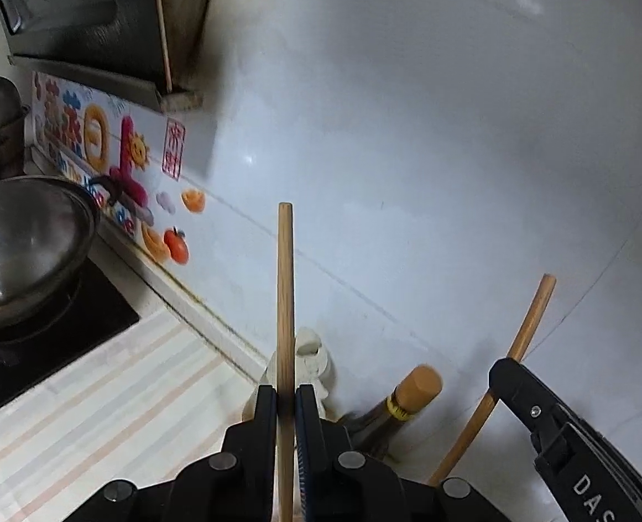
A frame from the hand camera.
Question: i need the depth for the spot at pixel column 307, row 361
a: 194 mm b: 328 mm
Answer: b

Question: Using depth, how far is the spot at pixel column 431, row 189 from the spot at pixel column 226, row 482?
a: 131 mm b: 253 mm
Answer: b

Question: What is the distance between the camera and the spot at pixel column 226, row 482?
a: 256 mm b: 31 mm c: 63 mm d: 127 mm
Answer: c

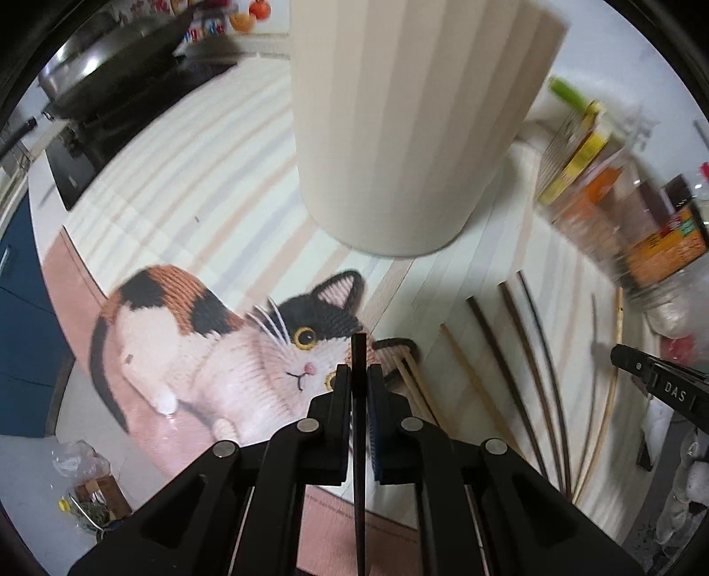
Question: i need the depth for the spot at pixel column 401, row 327
a: 324 mm b: 197 mm
Answer: b

Question: Using depth, how far is the spot at pixel column 401, row 327 from the spot at pixel column 466, row 239?
a: 105 mm b: 25 mm c: 51 mm
Answer: a

Question: What is the distance between the camera and the spot at pixel column 393, row 180?
a: 134 mm b: 290 mm
Answer: a

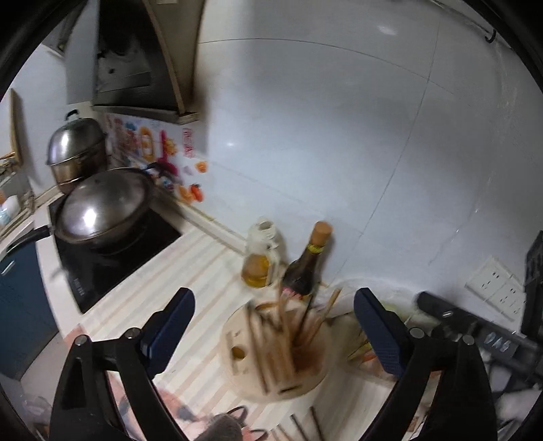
Question: i need the depth for the spot at pixel column 338, row 318
a: 476 mm b: 237 mm c: 118 mm
Answer: a

Question: Using depth, how far is the spot at pixel column 236, row 197 from the spot at pixel column 171, row 388?
a: 673 mm b: 985 mm c: 460 mm
Answer: c

Question: What is the distance between the camera and the spot at pixel column 222, row 359?
a: 206 mm b: 358 mm
Answer: a

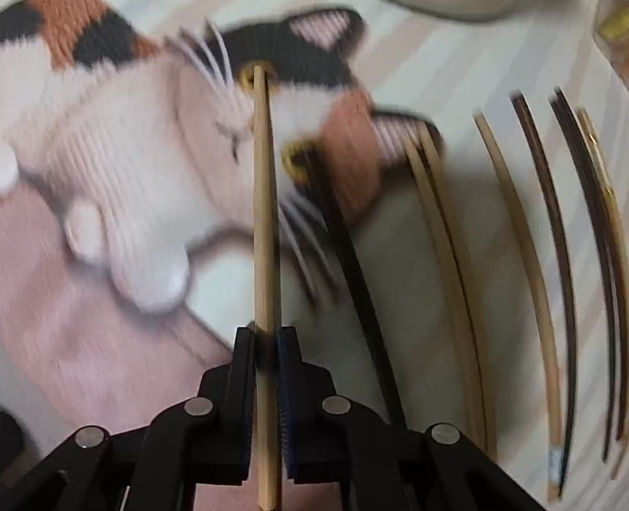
Question: i need the depth for the spot at pixel column 274, row 205
a: 129 mm b: 83 mm
Answer: a

Question: Using depth, how far is the spot at pixel column 174, row 319 from the spot at pixel column 133, row 43?
a: 355 mm b: 124 mm c: 210 mm
Answer: b

Question: What is the distance between the camera and the spot at pixel column 151, row 2?
a: 72 mm b: 125 mm
Answer: b

